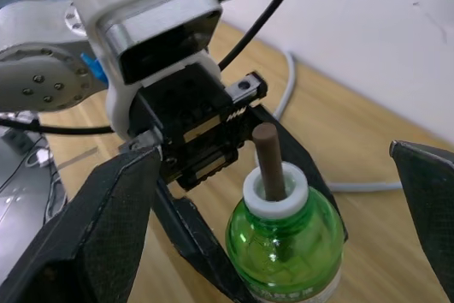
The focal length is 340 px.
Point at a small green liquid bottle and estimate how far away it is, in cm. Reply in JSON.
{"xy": [285, 243], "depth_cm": 12.0}
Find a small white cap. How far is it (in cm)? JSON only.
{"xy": [272, 210], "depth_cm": 11.1}
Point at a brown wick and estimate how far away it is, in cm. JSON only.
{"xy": [264, 133], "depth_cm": 9.9}
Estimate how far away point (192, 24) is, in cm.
12.0
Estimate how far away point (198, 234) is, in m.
0.130
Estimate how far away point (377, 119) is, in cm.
32.5
